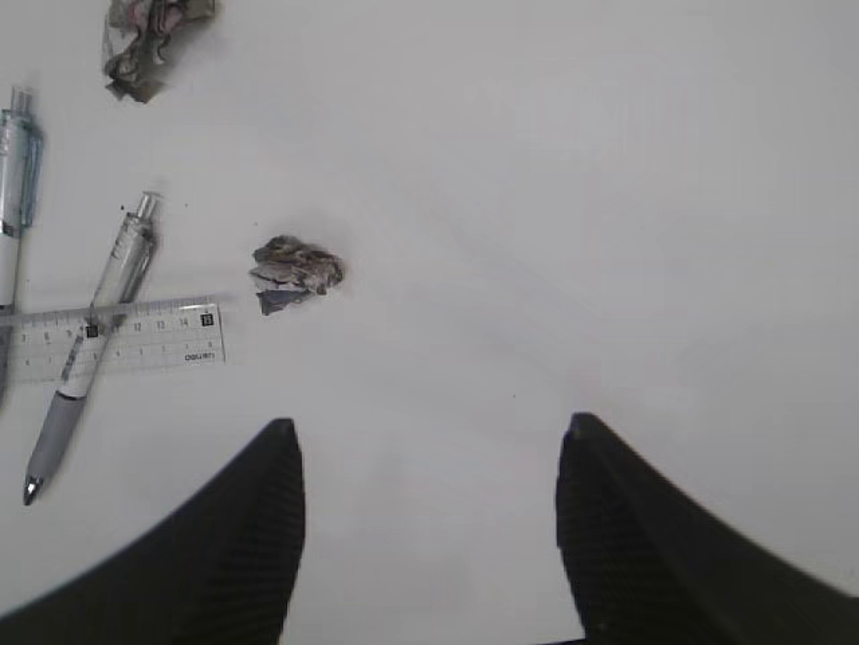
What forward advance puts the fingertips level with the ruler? roughly 15.7 cm
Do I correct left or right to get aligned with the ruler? left
